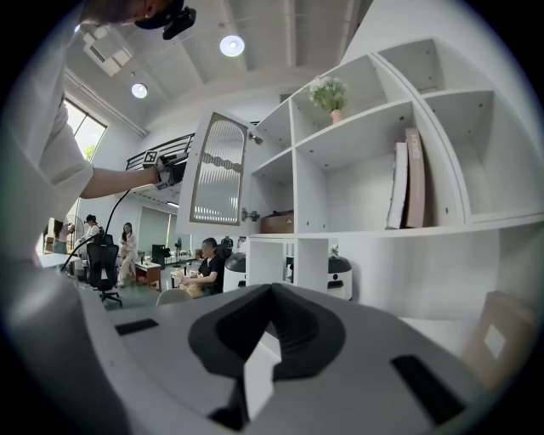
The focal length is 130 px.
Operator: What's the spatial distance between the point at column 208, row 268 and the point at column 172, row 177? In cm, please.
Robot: Approximately 137 cm.
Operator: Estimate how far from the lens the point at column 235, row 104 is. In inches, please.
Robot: Approximately 103 in.
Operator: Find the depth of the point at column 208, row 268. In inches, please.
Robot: Estimated at 58 in.
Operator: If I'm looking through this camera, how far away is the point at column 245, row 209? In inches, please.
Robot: The point at column 245, row 209 sits about 23 in away.
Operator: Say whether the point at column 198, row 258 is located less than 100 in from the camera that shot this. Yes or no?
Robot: No.
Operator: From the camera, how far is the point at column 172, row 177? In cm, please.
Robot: Somewhere near 43 cm.
